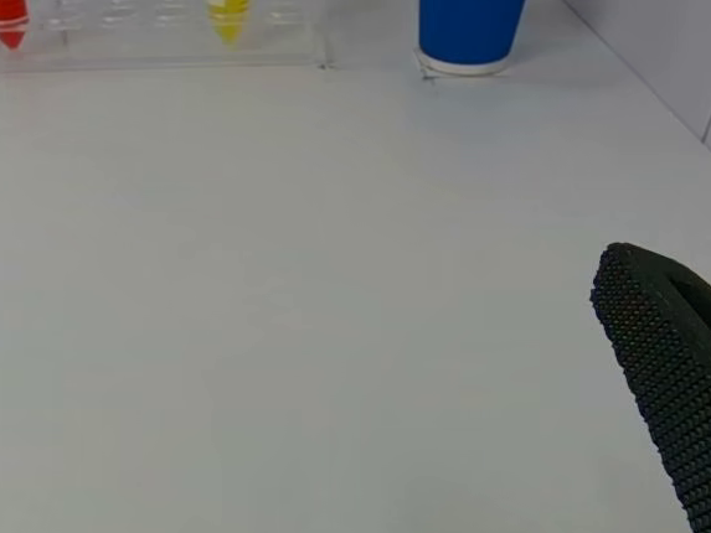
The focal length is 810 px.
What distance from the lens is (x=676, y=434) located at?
0.347ft

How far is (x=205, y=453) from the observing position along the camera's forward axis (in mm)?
270

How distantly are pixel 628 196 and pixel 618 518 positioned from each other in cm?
20.6

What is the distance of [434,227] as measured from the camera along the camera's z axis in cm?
39.4

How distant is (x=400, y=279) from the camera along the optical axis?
35.9 cm

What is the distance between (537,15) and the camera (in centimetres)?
64.0

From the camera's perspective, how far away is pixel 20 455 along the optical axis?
0.856 feet

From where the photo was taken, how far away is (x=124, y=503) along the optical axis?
24.9 centimetres

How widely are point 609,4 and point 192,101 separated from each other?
0.967 feet

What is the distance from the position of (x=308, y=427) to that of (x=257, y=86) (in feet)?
0.962

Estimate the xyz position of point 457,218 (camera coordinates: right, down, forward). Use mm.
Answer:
(47, -22, 401)

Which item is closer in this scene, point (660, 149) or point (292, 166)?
point (292, 166)

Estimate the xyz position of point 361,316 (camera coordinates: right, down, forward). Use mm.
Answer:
(1, 21, 336)

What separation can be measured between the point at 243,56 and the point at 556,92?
200 mm

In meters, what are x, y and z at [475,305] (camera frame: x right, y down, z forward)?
(0.048, 0.017, 0.348)

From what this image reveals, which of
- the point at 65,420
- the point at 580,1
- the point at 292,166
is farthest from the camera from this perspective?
the point at 580,1

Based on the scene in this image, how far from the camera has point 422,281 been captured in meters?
0.358

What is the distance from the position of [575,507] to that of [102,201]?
25.9 cm

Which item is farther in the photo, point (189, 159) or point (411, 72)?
point (411, 72)

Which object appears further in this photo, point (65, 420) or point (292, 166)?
point (292, 166)

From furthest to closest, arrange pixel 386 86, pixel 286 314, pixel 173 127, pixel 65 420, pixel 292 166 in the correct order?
pixel 386 86, pixel 173 127, pixel 292 166, pixel 286 314, pixel 65 420

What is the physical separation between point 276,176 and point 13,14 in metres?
0.233

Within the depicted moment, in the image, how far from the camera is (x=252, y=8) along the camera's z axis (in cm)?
54.4
